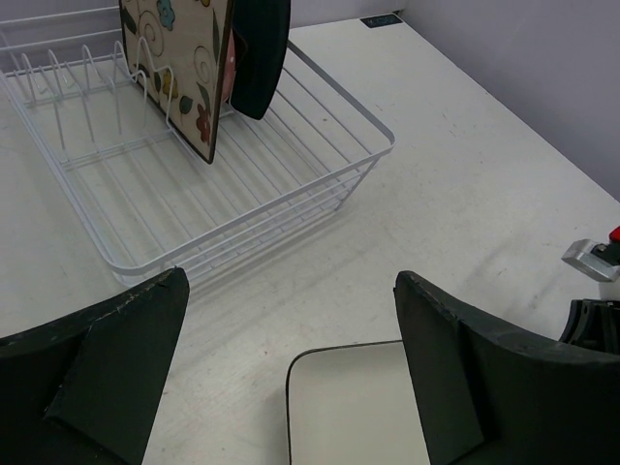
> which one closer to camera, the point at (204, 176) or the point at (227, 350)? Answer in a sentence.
Out of the point at (204, 176) and the point at (227, 350), closest to the camera is the point at (227, 350).
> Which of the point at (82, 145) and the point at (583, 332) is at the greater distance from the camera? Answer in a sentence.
Comparing the point at (583, 332) and the point at (82, 145), the more distant object is the point at (82, 145).
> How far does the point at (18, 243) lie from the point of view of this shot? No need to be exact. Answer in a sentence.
From the viewpoint of this photo, the point at (18, 243) is 14 inches away.
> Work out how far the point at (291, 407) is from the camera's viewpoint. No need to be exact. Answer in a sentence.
The distance between the camera and the point at (291, 407) comes out to 14 inches.
